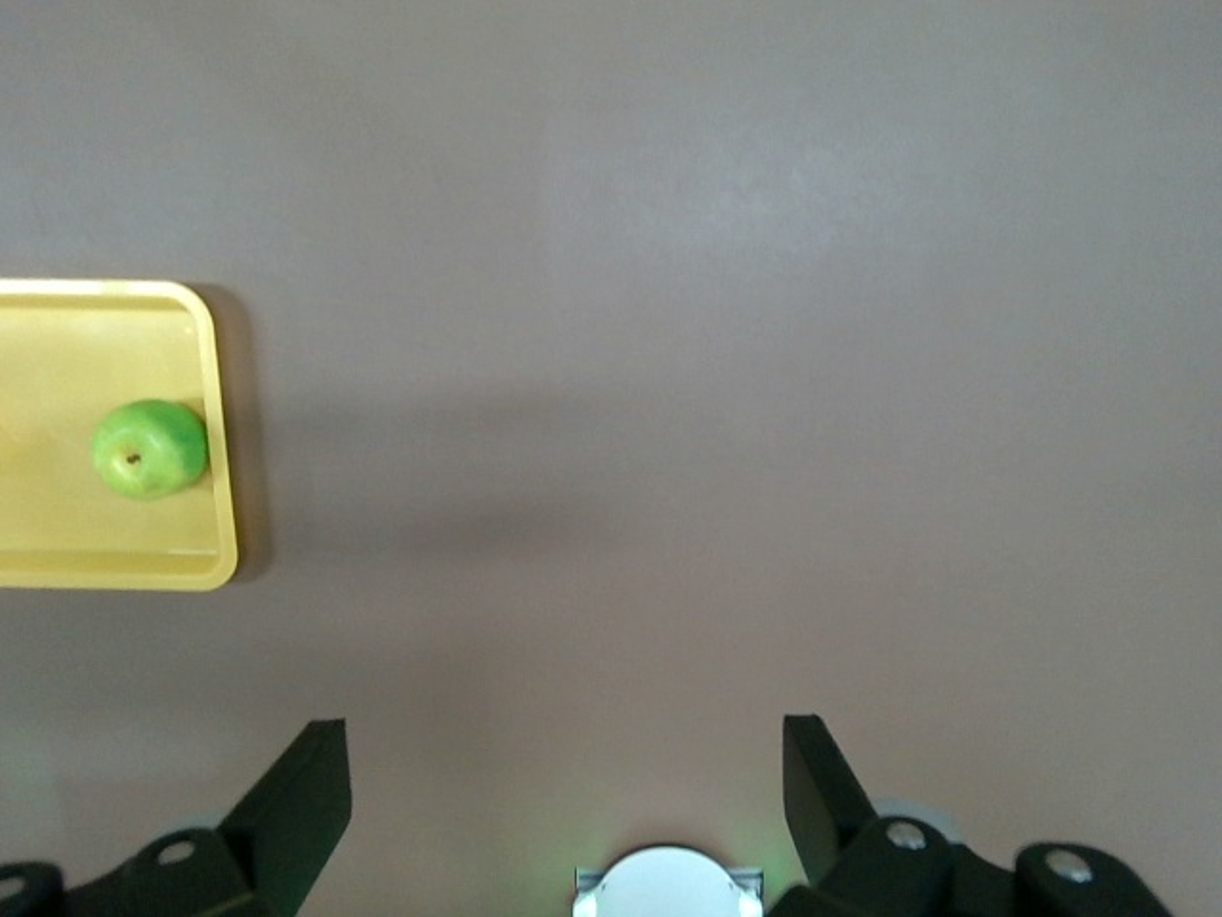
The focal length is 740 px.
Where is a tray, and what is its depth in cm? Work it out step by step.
Location: (86, 344)
Opposite edges: (118, 281), (118, 587)
Apparent span = 587 - 281 = 306 px
True span ~ 26.4 cm
Distance from the camera = focal length * true span / apparent span = 740 * 26.4 / 306 = 63.8 cm
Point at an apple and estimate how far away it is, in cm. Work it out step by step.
Location: (149, 444)
Opposite edges: (149, 400), (149, 499)
Apparent span = 499 - 400 = 99 px
True span ~ 8.0 cm
Distance from the camera = focal length * true span / apparent span = 740 * 8.0 / 99 = 59.8 cm
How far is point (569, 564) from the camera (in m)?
0.658
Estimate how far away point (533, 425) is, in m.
0.630
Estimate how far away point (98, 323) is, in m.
0.617
